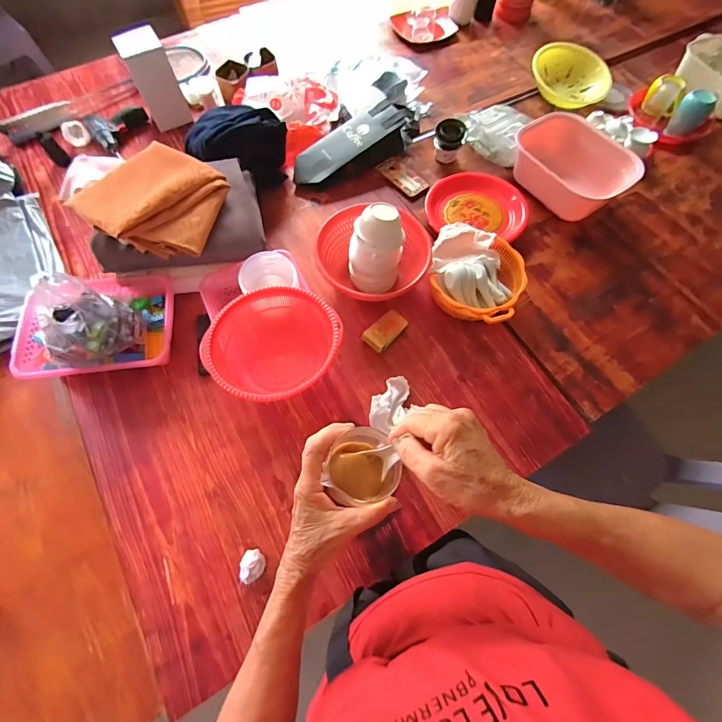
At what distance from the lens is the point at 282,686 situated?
307mm

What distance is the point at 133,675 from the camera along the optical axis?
1.977ft

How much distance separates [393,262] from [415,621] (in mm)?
674

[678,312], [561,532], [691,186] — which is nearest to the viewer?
[561,532]

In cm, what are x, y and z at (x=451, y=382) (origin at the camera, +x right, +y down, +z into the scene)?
(19.6, 4.7, 81.1)

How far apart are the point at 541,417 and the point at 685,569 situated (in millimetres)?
550

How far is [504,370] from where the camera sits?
825 mm

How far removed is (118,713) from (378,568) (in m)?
0.46

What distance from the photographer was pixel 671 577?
0.848 feet

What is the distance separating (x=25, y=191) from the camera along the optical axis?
1.01m

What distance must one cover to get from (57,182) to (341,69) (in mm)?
891

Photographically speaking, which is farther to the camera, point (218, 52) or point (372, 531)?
point (218, 52)

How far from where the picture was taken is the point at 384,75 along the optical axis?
1.10 meters

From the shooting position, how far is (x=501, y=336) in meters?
0.85

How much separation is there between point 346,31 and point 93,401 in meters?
1.49

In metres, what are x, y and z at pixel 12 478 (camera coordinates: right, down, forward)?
(-0.674, 0.226, 0.724)

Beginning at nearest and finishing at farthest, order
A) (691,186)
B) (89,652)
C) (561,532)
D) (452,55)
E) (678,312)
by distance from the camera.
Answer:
(561,532) → (89,652) → (678,312) → (691,186) → (452,55)

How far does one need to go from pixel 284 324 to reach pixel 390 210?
0.32m

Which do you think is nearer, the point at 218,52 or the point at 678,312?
the point at 678,312

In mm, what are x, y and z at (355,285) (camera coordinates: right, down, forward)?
(-14, -182, 900)

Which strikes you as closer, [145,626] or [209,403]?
[145,626]

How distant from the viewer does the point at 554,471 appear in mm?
1019

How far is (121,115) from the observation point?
3.787 feet
